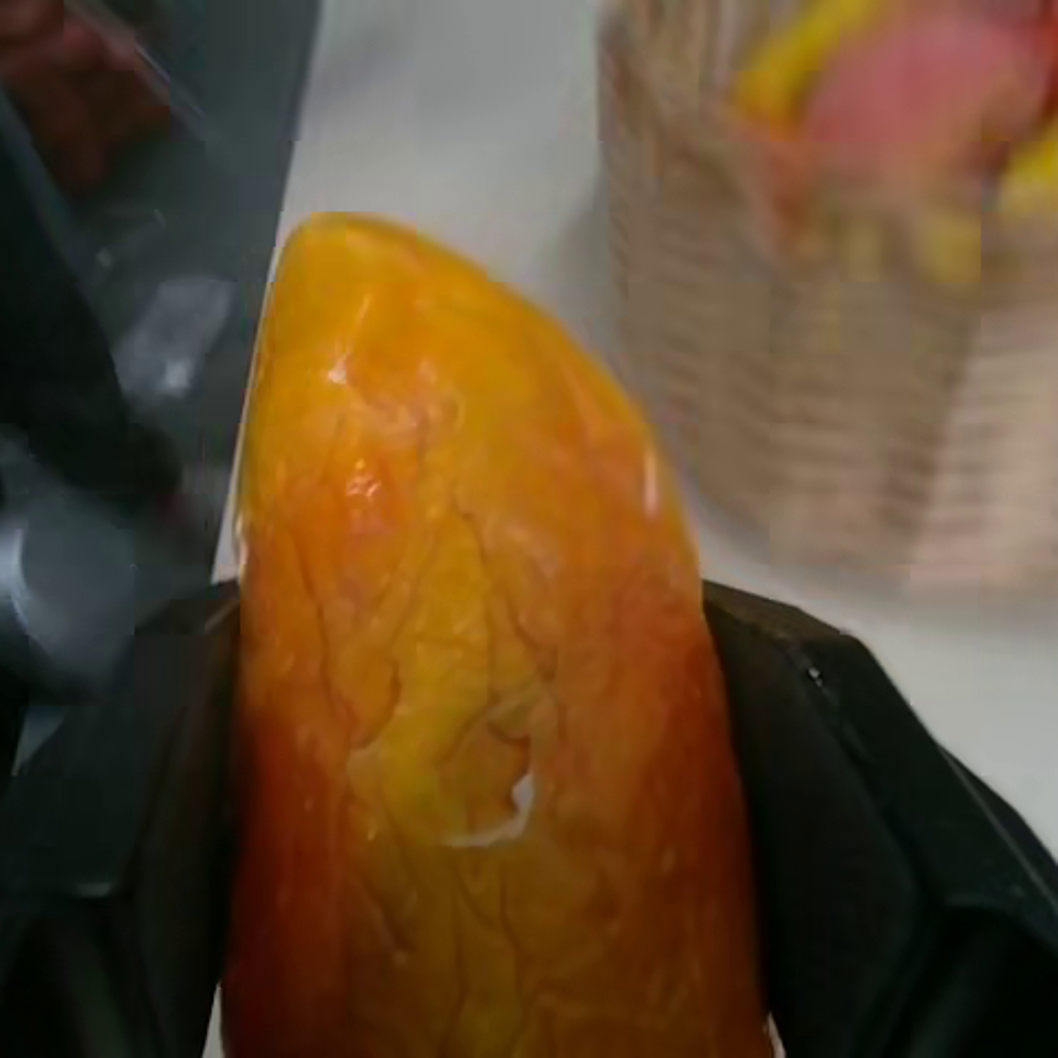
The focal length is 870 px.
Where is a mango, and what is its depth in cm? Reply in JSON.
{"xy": [474, 708], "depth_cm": 6.7}
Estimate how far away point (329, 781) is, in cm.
6.7
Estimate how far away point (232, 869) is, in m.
0.07
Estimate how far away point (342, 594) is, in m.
0.07
